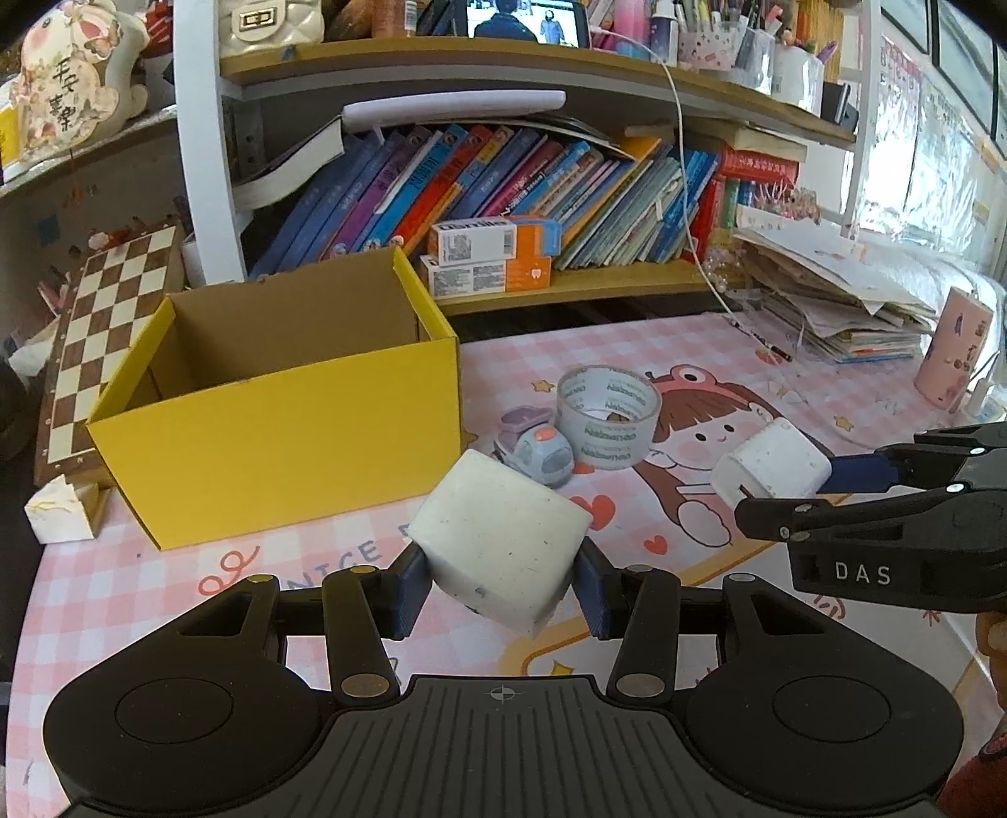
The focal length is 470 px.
Q1. Which one's further back, the wooden shelf at (630,284) or the white foam block at (501,542)?
A1. The wooden shelf

Q2. For a two-finger grasp, how wide is the white foam block at (501,542)? Round it.
A2. 5 cm

